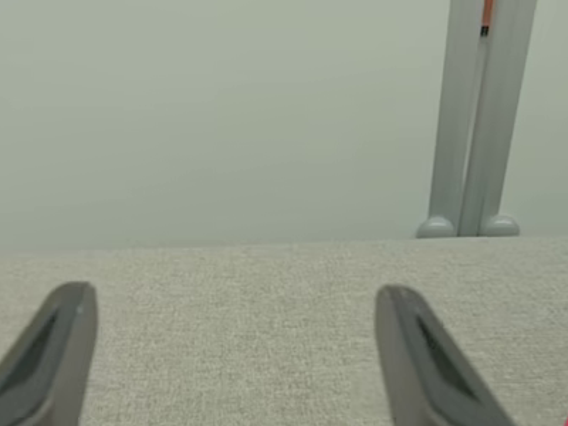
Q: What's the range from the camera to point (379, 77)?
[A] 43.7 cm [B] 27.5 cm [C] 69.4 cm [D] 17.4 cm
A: [C] 69.4 cm
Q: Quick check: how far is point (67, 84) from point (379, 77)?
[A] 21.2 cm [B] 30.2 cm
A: [B] 30.2 cm
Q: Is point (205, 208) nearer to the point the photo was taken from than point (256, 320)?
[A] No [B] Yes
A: [A] No
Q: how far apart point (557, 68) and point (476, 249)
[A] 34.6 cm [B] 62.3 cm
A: [A] 34.6 cm
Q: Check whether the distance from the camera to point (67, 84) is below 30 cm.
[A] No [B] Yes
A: [A] No
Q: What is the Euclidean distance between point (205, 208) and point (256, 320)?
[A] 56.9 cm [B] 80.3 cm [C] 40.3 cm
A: [C] 40.3 cm
